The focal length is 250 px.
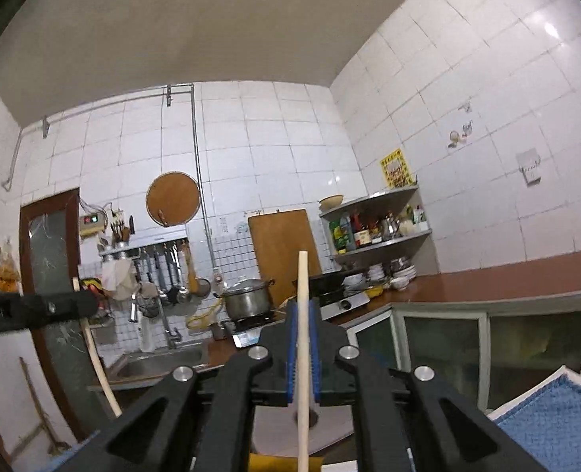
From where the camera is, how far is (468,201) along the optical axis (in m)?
1.182

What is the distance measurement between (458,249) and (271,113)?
69.38 inches

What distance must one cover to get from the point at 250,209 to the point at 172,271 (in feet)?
2.155

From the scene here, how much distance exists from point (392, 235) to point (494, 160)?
2.749 ft

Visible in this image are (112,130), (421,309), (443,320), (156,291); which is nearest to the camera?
(443,320)

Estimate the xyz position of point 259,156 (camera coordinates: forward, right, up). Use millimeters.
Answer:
(1749, -233, 594)

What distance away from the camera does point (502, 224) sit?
98.6 centimetres

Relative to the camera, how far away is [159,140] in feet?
4.894

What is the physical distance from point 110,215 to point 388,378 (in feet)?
5.556

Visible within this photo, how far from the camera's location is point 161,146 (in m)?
1.490

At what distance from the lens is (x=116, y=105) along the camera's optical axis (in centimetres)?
139.3

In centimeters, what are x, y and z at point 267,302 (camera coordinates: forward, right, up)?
(115.9, -11.4, -32.4)

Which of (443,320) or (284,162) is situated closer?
(443,320)

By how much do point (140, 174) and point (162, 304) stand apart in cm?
87.5

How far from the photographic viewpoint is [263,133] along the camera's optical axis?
5.924 ft

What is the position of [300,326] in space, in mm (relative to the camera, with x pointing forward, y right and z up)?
(99, 4, -39)

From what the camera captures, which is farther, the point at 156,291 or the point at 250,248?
the point at 250,248

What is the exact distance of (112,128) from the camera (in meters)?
1.364

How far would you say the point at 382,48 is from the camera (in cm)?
144.5

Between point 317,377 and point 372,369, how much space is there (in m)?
0.018

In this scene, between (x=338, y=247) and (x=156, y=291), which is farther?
(x=338, y=247)

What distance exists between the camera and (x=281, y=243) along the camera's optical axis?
1.647 meters

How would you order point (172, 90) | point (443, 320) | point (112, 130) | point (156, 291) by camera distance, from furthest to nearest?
point (172, 90) → point (112, 130) → point (156, 291) → point (443, 320)
